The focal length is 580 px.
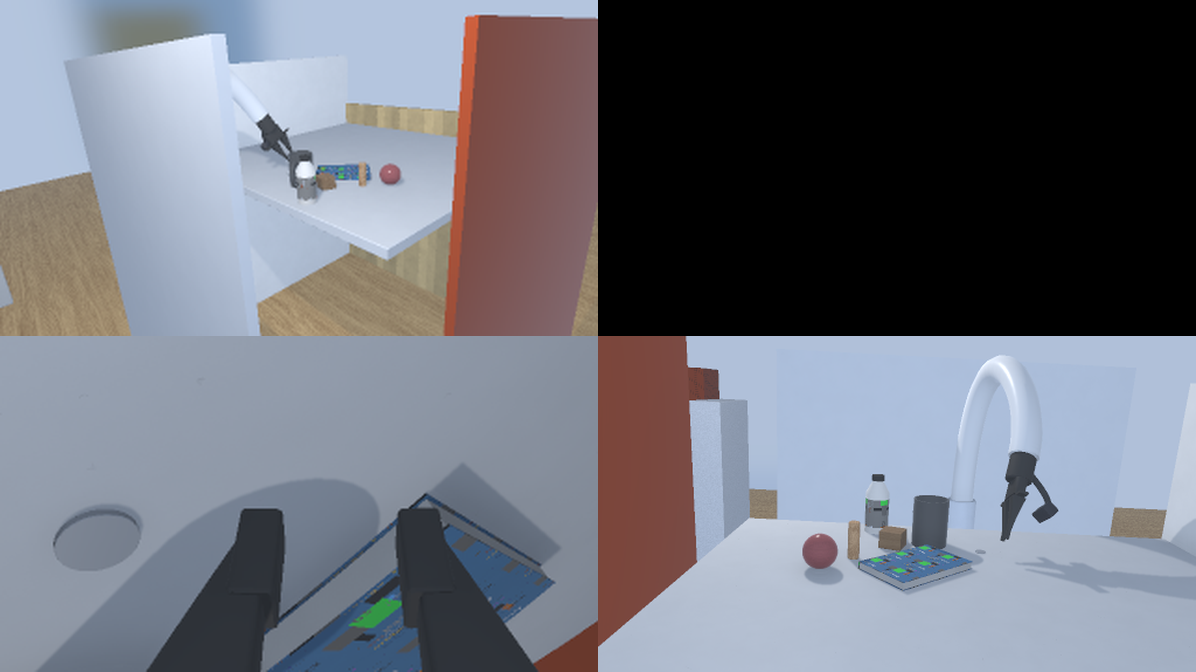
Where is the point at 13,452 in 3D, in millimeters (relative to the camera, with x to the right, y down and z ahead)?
(-58, -9, 108)

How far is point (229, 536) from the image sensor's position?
0.537ft

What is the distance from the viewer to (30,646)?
0.534 ft

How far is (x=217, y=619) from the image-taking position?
7.6 centimetres

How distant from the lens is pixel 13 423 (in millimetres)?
103

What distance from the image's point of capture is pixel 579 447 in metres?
0.231

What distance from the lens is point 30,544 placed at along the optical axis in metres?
0.130

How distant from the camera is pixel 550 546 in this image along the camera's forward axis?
1.055ft

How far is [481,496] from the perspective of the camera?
0.220 m

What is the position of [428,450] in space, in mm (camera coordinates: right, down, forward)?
(40, -16, 175)

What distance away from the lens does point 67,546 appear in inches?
5.24
